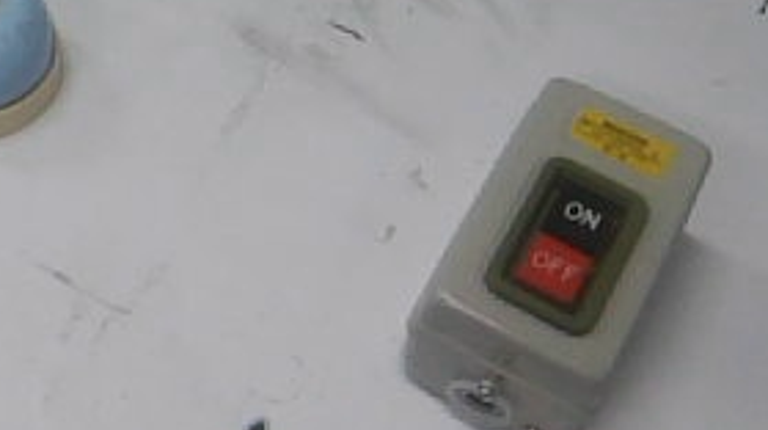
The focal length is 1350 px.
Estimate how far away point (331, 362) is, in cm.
42.0
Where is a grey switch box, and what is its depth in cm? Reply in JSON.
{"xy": [540, 285], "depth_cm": 37.8}
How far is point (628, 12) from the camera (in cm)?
50.5
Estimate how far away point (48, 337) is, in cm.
41.8
